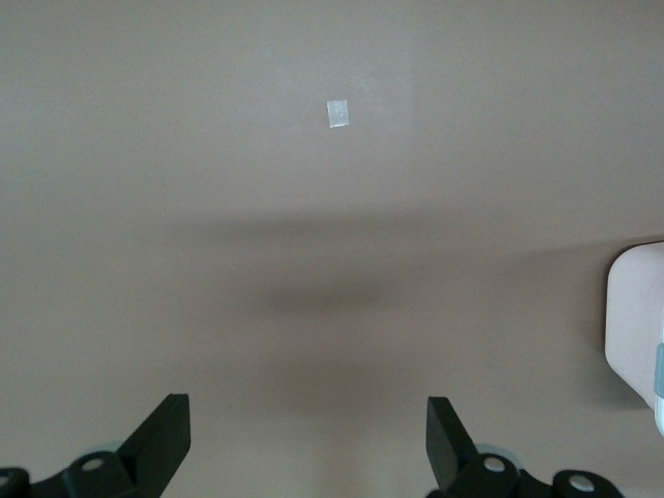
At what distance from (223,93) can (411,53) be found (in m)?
0.23

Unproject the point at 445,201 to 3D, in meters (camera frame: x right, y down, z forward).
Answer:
(0.142, -0.066, 0.515)

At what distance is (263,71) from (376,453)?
564 millimetres

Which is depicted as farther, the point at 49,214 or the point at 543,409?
the point at 543,409

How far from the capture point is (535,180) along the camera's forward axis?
51.0cm

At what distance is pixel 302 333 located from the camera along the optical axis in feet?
1.84

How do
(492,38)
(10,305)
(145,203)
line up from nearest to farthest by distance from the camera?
(492,38), (145,203), (10,305)

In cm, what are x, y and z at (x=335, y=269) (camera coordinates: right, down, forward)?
(0.1, 2.1, 53.6)

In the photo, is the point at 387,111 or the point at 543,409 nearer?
the point at 387,111

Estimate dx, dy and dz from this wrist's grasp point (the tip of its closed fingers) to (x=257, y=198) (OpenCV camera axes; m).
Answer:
(-0.088, -0.132, 0.345)

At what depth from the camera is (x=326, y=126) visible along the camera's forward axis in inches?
19.20

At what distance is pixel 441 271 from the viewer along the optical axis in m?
0.54

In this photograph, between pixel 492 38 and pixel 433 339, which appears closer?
pixel 492 38

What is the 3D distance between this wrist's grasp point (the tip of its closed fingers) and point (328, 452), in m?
0.51

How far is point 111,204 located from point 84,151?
70mm

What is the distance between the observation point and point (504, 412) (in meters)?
0.60

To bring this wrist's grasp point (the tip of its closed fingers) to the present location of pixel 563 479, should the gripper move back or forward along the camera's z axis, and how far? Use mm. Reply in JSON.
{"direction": "back", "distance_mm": 67}

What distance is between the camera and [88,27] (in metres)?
0.45

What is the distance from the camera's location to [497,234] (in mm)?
528

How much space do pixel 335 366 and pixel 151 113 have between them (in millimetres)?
408

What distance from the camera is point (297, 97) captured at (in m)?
0.48

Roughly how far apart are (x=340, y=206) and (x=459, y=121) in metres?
0.18

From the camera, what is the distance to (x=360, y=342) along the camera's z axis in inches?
22.28

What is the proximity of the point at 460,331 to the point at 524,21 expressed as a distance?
39.5 centimetres

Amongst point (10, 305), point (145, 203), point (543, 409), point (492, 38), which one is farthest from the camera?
point (543, 409)

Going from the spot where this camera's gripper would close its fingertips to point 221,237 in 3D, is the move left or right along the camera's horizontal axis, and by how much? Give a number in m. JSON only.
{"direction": "left", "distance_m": 0.137}

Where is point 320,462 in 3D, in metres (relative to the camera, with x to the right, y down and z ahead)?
(-0.024, 0.324, 0.620)
